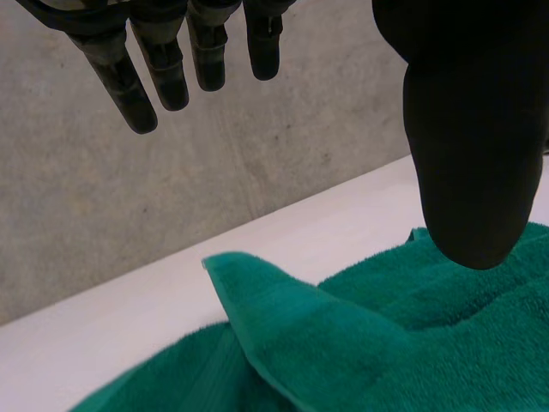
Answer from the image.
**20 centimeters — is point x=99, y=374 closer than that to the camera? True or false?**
false

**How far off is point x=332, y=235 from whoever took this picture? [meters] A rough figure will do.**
Roughly 0.51 meters.

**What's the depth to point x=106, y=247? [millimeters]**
Its depth is about 616 millimeters.

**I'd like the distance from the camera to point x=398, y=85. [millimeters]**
About 877 millimeters from the camera.

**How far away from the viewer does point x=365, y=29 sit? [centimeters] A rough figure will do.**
Roughly 81 centimeters.

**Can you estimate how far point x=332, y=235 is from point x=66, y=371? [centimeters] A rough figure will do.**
Around 38 centimeters.

